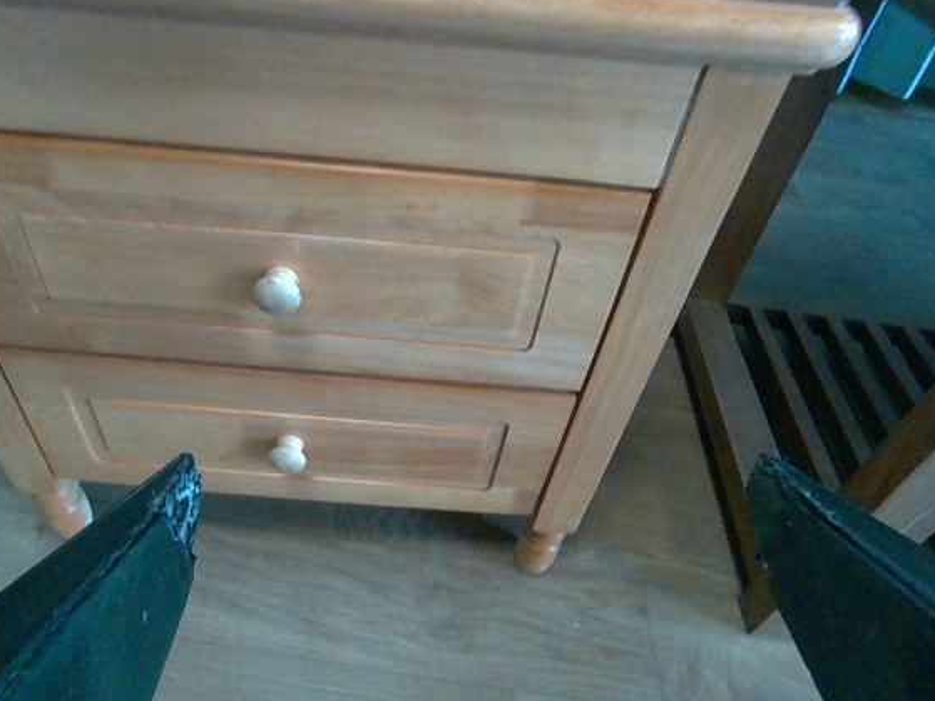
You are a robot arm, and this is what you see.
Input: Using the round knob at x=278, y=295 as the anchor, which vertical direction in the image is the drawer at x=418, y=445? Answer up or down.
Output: Down.
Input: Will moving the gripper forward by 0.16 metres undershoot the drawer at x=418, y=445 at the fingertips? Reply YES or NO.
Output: YES.
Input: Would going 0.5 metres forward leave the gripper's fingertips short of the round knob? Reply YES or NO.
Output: NO.
